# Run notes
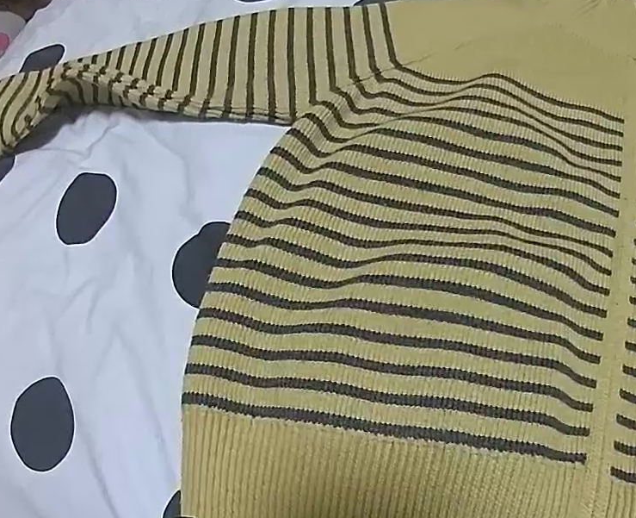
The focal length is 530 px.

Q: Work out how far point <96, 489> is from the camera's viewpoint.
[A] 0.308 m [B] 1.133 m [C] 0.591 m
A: A
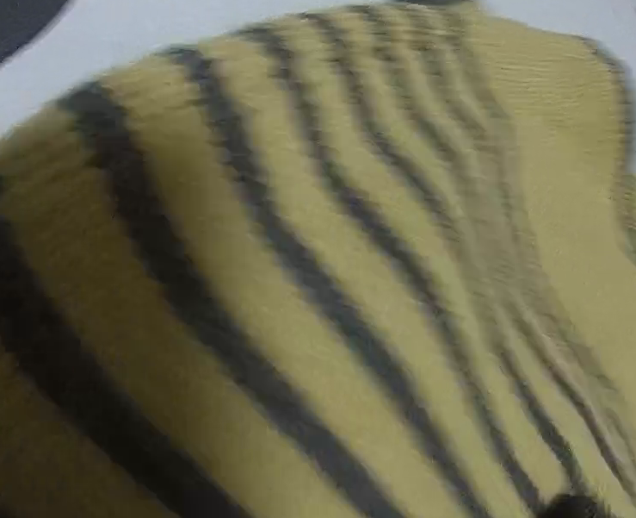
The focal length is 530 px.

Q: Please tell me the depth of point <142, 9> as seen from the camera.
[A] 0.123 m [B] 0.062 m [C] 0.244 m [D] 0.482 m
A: A
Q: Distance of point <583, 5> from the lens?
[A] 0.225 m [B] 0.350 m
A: B
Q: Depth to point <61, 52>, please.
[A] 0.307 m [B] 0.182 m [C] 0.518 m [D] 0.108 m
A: D
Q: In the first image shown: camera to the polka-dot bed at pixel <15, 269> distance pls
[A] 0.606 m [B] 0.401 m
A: B
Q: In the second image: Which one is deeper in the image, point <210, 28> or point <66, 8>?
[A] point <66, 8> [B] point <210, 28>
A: B
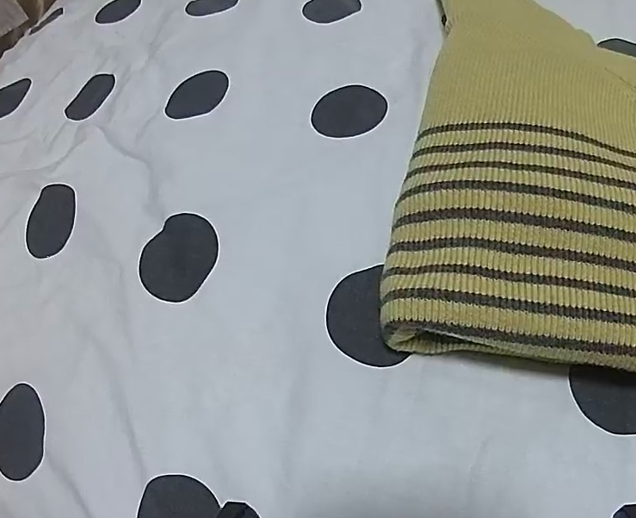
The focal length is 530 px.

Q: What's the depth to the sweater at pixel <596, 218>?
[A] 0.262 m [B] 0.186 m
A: A
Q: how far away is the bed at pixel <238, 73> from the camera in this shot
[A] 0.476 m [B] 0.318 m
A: A
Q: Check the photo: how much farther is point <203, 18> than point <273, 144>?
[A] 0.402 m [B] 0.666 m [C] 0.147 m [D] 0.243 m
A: C
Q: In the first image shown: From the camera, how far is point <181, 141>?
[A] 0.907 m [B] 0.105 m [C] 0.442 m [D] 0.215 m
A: C
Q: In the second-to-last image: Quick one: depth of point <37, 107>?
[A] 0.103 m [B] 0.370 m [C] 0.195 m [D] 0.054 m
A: A
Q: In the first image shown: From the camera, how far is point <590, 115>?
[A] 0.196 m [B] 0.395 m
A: B
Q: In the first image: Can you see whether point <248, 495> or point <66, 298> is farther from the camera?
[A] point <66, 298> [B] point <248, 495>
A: A
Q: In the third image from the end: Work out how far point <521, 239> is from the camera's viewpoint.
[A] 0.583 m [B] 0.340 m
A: B
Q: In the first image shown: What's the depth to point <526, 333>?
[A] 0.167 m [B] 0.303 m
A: B
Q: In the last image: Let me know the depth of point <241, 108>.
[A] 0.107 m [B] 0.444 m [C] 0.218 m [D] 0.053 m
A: B
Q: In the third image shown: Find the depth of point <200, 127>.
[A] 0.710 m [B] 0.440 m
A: B
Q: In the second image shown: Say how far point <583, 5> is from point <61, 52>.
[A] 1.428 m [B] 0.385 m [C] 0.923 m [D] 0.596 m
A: B
